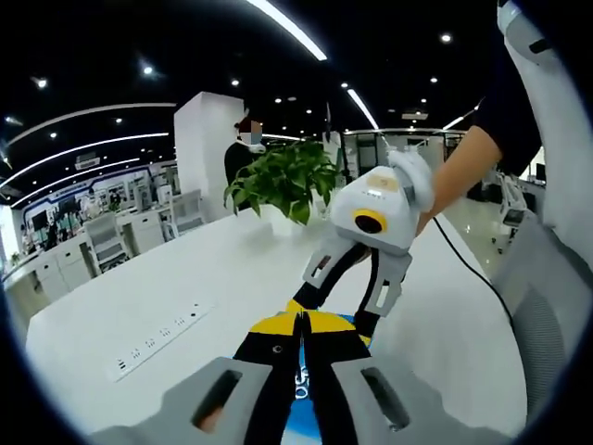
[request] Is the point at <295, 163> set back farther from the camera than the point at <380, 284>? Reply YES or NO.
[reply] YES
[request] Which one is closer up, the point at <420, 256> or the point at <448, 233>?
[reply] the point at <420, 256>
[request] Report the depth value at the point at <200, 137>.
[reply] 266.6 cm
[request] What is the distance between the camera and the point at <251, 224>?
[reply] 90.5 cm
